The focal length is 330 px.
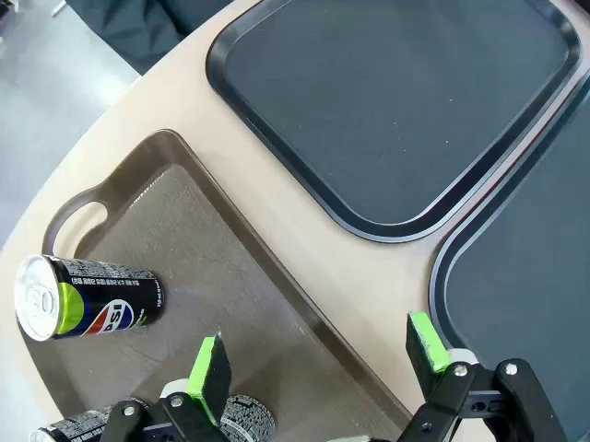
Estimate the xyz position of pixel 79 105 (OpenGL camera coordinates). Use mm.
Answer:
(-801, 449, -1006)

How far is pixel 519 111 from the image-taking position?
0.229 meters

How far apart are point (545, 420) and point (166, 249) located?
10.67 inches

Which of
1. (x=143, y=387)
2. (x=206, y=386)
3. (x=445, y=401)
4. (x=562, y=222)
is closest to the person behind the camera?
(x=445, y=401)

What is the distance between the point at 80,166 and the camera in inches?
11.72

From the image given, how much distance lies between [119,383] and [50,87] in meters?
1.406

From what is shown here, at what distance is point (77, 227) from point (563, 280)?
44.3 centimetres

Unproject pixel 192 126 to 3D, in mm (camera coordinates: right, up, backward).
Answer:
(-91, 88, -277)

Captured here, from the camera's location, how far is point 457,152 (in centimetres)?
23.5

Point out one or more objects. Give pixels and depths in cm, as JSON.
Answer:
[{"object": "Pepsi can", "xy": [92, 299], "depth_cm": 17.3}, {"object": "brown tray", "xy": [230, 267], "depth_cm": 25.3}]

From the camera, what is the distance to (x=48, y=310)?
14.6 centimetres

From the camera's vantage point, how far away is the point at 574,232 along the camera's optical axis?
0.209 metres

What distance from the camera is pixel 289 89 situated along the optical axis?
0.265m

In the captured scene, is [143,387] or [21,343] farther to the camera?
[21,343]

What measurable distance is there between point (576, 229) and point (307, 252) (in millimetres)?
231

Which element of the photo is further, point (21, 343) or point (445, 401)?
point (21, 343)

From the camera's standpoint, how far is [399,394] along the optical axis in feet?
0.722

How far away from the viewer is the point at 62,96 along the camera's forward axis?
1.038 meters
